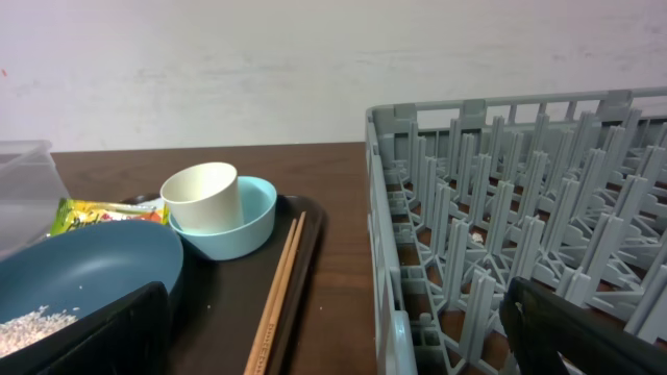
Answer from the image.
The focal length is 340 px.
**From the camera's view, which side of the white cup should I push, left or right, to slide it away from the snack wrapper?
(A) left
(B) right**
(A)

**For someone facing the lens head-on, which arm, left or right, would have to reach across their body to touch the white cup?
(A) left
(B) right**
(A)

**If a pan meant to centre the snack wrapper went the right way but far too far, which edge of the view would the snack wrapper drift toward, right or left?
(A) right
(B) left**
(A)

**In a top-bottom mirrored copy of this photo, which side shows the light-blue bowl at pixel x=232, y=244, right or left?
(A) left
(B) right**
(A)

